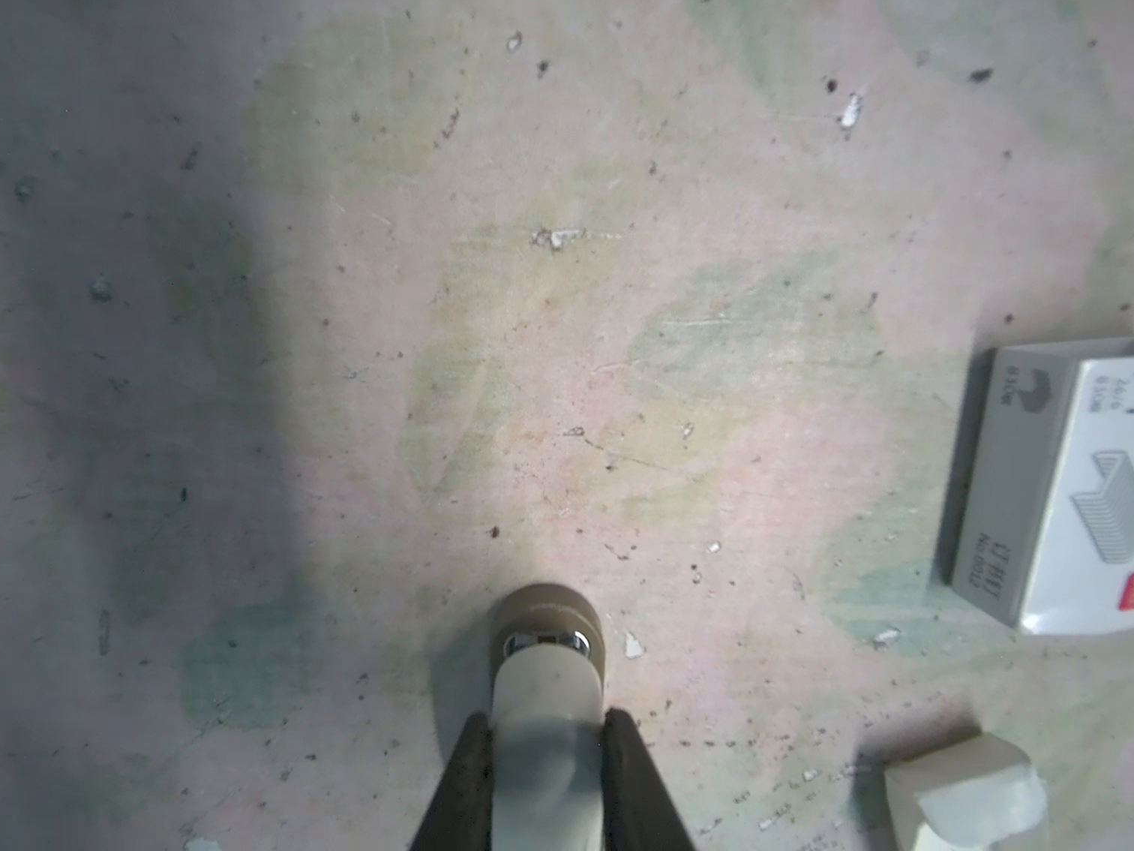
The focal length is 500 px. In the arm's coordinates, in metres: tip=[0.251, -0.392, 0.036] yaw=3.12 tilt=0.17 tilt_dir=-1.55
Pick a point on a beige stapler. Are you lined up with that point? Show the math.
Beige stapler: pixel (547, 654)
Going straight down, the gripper lands at: (540, 734)
Error right in the image ≈ 0.002 m
Error up in the image ≈ 0.009 m
Image right, in the arm's axes = (cos(yaw), sin(yaw)) = (cos(3.12), sin(3.12)) = (-1.000, 0.022)
Image up, in the arm's axes = (-sin(yaw), cos(yaw)) = (-0.022, -1.000)
Move = error right · image right + error up · image up = 0.002 · (-1.000, 0.022) + 0.009 · (-0.022, -1.000) = (-0.002, -0.009) m
New position = tip + move = (0.251, -0.392) + (-0.002, -0.009) = (0.249, -0.401) m
Length of the move = √((-0.002)² + (-0.009)²) = 0.009 m
Lined up (within 0.02 m)? 0.009 < 0.02, so yes
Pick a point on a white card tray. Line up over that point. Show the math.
White card tray: pixel (967, 796)
Going straight down, the gripper lands at: (540, 734)
Error right in the image ≈ 0.103 m
Error up in the image ≈ -0.035 m
Image right, in the arm's axes = (cos(yaw), sin(yaw)) = (cos(3.12), sin(3.12)) = (-1.000, 0.022)
Image up, in the arm's axes = (-sin(yaw), cos(yaw)) = (-0.022, -1.000)
Move = error right · image right + error up · image up = 0.103 · (-1.000, 0.022) + (-0.035) · (-0.022, -1.000) = (-0.102, 0.037) m
New position = tip + move = (0.251, -0.392) + (-0.102, 0.037) = (0.149, -0.355) m
Length of the move = √((-0.102)² + 0.037²) = 0.109 m
Lined up to begin with (within 0.02 m)? 0.109 ≥ 0.02, so no
